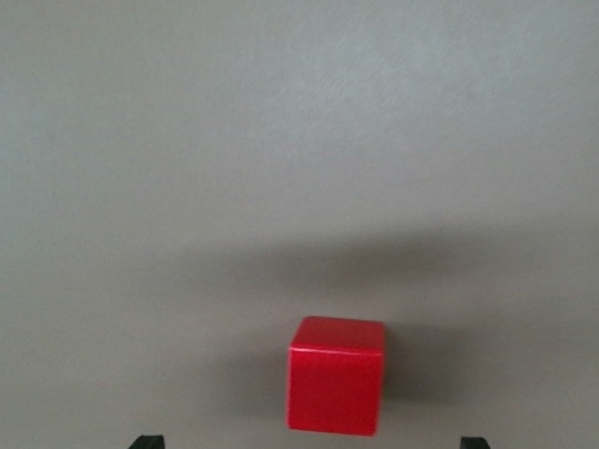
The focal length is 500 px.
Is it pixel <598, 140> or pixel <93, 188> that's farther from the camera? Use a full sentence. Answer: Between pixel <598, 140> and pixel <93, 188>, the more distant from the lens is pixel <93, 188>.
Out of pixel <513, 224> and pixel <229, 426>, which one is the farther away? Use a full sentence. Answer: When pixel <513, 224> and pixel <229, 426> are compared by camera distance, the farther is pixel <229, 426>.
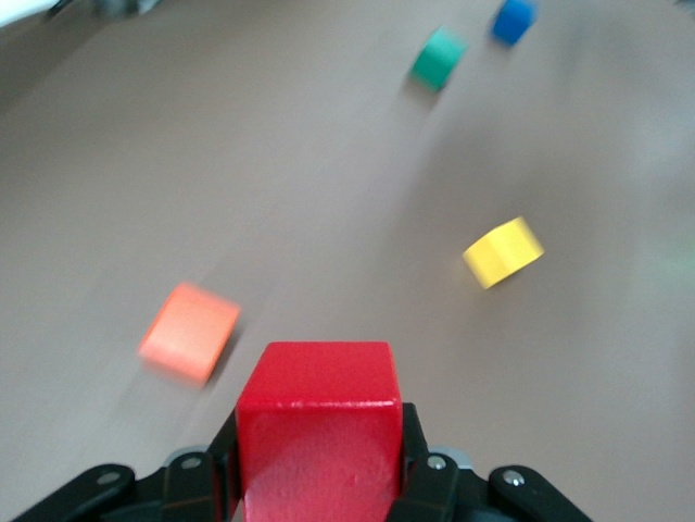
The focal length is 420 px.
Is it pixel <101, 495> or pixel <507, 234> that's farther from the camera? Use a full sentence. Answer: Between pixel <101, 495> and pixel <507, 234>, the more distant from the lens is pixel <507, 234>.
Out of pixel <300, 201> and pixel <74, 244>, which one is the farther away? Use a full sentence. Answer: When pixel <300, 201> and pixel <74, 244> are compared by camera distance, the farther is pixel <300, 201>.
